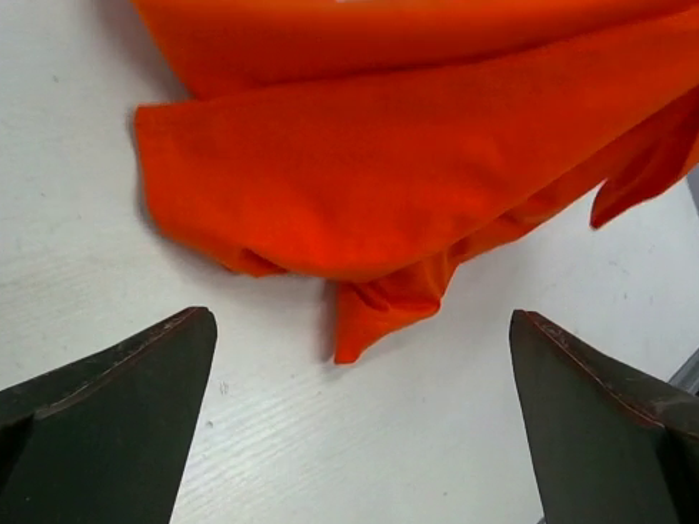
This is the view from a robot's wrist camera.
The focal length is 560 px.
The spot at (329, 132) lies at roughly thirty centimetres from the camera.
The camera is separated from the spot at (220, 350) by thirty-two centimetres.
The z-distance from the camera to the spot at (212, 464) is thirty-one centimetres.
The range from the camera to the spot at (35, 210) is twenty-nine centimetres.
